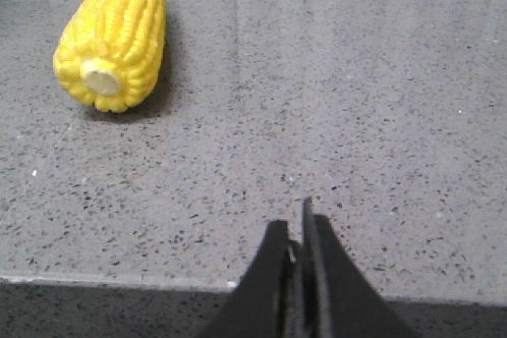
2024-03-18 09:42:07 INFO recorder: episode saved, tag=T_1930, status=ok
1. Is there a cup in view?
No, there isn't.
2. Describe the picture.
A yellow corn cob, probably a toy, lies on a speckled grey surface, with a dark gripper at the bottom edge of the view.
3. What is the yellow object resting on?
A speckled grey surface.
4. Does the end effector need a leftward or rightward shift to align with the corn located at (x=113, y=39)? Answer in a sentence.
Pretty sure it's left.
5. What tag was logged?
T_1930
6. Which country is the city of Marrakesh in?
Morocco.
